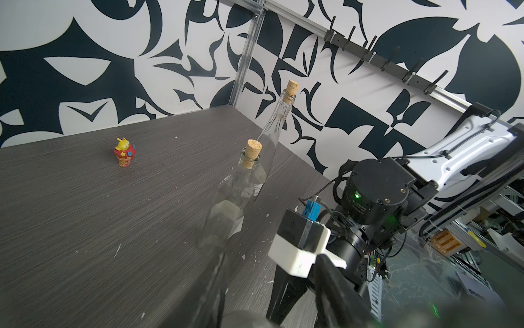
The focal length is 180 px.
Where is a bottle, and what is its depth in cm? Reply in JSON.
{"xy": [235, 189], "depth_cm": 28.7}
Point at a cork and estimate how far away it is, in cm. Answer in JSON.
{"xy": [292, 89], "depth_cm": 33.3}
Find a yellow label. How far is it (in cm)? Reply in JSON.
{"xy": [470, 233], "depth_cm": 68.3}
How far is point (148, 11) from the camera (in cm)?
48.6
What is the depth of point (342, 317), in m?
0.06
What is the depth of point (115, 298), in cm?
29.0
